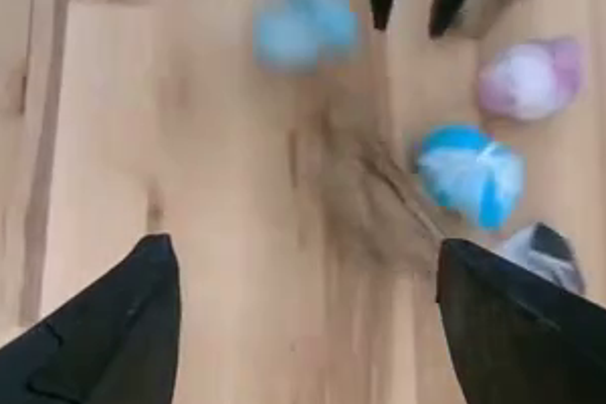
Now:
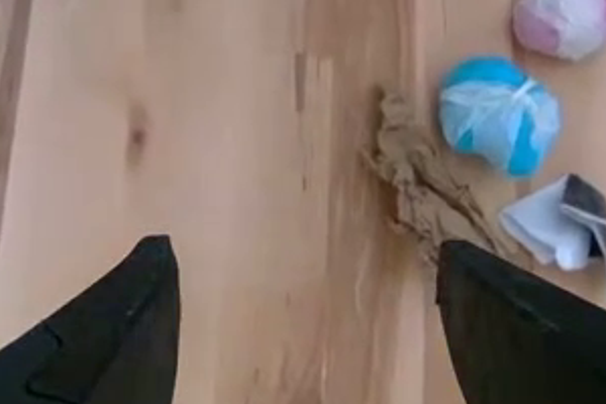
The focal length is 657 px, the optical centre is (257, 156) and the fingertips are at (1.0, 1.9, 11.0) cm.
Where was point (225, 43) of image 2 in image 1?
[226, 127]
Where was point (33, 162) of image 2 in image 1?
[67, 240]
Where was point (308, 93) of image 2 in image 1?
[300, 166]
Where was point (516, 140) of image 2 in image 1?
[482, 199]
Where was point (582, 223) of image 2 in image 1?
[548, 266]
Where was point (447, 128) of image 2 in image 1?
[424, 189]
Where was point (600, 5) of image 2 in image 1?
[551, 73]
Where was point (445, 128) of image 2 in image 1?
[422, 189]
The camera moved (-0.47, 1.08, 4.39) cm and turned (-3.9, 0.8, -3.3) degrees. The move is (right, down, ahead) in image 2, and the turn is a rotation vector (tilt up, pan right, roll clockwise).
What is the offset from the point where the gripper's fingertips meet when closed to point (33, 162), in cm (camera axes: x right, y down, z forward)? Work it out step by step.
Same point in image 1: (67, 240)
Lens distortion: small
With the camera's turn undone = (67, 240) rotated by (3.9, -0.8, 3.3) degrees = (55, 184)
Shift in x = 55 − 33 = 22 px
Pixels from centre = 55 − 257 = -202 px
Depth = (focal length × move right − pixels from centre × move ahead) / shift = (657 × (-0.47) − (-202) × 4.39) / 22 = (-308.79 − (-886.78)) / 22 = 577.99 / 22 = 26.3 cm
Right of the camera = (x − centre x) × depth / focal length = (33 − 257) × 26.3 / 657 = -9.0 cm
Down from the camera = (y − centre y) × depth / focal length = (162 − 156) × 26.3 / 657 = 0.2 cm
Offset = (right, down, depth) − fingertips = (-9.0, 0.2, 26.3) − (1.0, 1.9, 11.0) = (-10.0, -1.7, 15.3) cm
Between the fingers? no
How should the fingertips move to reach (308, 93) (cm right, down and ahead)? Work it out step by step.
Same point in image 1: (300, 166)
Lens distortion: small
With the camera's turn undone = (300, 166) rotated by (3.9, -0.8, 3.3) degrees = (291, 123)
Shift in y = 123 − 93 = 30 px
Pixels from centre = 123 − 156 = -33 px
Depth = (focal length × move down − pixels from centre × move ahead) / shift = (657 × 1.08 − (-33) × 4.39) / 30 = (709.56 − (-144.87)) / 30 = 854.43 / 30 = 28.5 cm
Right of the camera = (x − centre x) × depth / focal length = (308 − 257) × 28.5 / 657 = 2.2 cm
Down from the camera = (y − centre y) × depth / focal length = (93 − 156) × 28.5 / 657 = -2.7 cm
Offset = (right, down, depth) − fingertips = (2.2, -2.7, 28.5) − (1.0, 1.9, 11.0) = (1.2, -4.6, 17.5) cm
Between the fingers? no
